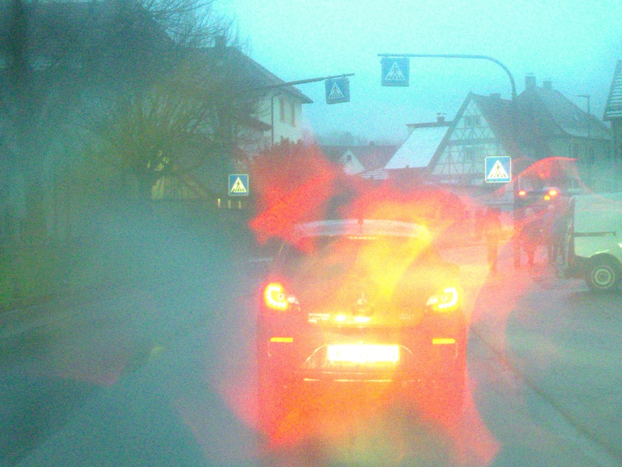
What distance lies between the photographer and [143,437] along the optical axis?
31.6 feet

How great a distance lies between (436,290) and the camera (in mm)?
10169

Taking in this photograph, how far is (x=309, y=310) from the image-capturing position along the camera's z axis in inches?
400

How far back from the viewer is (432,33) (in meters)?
40.8

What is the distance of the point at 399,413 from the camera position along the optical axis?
9.99 m

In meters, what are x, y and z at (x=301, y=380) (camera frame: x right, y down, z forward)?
(-0.07, 1.04, 10.04)

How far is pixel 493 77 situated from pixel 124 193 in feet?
62.0

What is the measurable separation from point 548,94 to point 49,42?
774 inches

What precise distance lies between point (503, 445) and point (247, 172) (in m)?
41.2

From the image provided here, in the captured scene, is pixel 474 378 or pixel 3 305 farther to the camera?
pixel 3 305

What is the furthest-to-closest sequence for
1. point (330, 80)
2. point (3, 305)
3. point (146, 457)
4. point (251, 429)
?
point (330, 80) > point (3, 305) > point (251, 429) > point (146, 457)

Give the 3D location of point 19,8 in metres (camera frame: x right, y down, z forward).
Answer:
(-5.46, -4.19, 26.37)

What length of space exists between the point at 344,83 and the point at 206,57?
851 inches

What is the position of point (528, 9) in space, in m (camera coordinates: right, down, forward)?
(6.25, -6.38, 40.25)

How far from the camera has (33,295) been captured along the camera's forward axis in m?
22.1

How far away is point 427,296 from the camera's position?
10.1m

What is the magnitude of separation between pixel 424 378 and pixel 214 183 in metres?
40.8

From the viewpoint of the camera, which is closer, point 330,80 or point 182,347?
point 182,347

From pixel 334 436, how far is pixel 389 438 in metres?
0.39

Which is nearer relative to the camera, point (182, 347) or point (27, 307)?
point (182, 347)

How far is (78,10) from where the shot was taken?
77.0ft

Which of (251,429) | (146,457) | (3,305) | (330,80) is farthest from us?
(330,80)

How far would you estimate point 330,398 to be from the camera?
9992 millimetres
